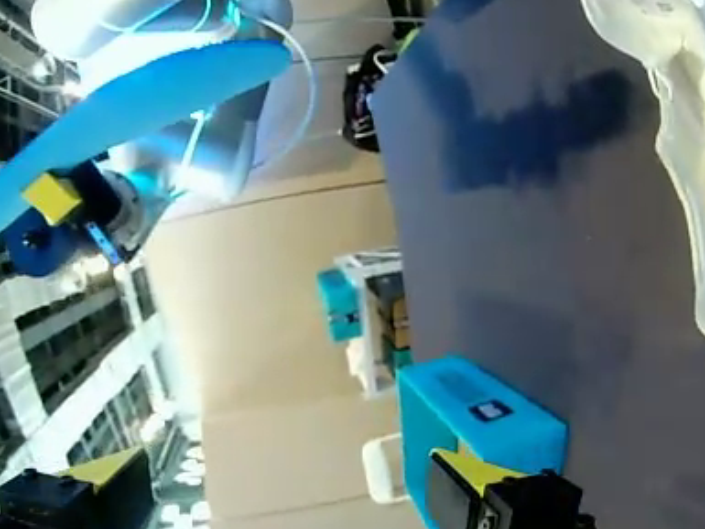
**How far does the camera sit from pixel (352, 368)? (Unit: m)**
In this image, the depth of pixel (352, 368) is roughly 2.42m.

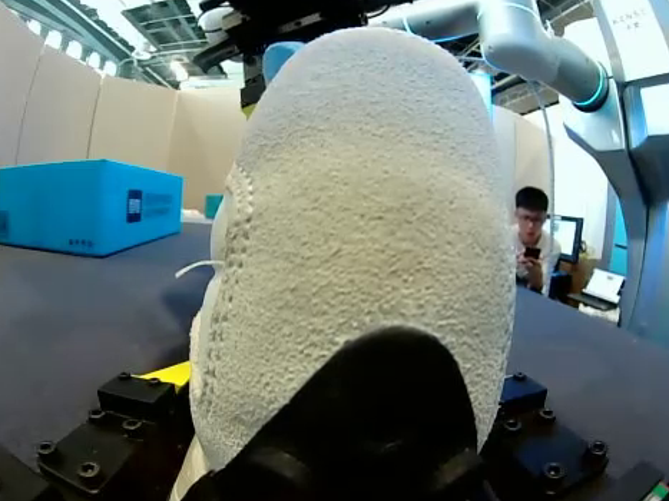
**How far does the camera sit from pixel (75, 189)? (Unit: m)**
In this image, the depth of pixel (75, 189) is roughly 0.31m.

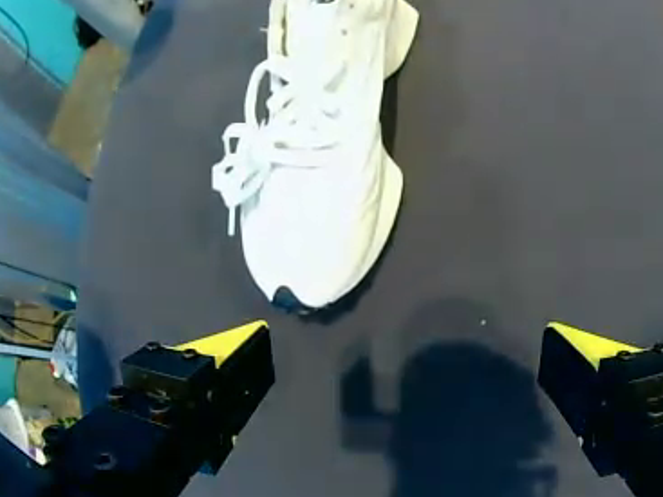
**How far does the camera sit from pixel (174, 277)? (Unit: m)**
In this image, the depth of pixel (174, 277) is roughly 0.31m.

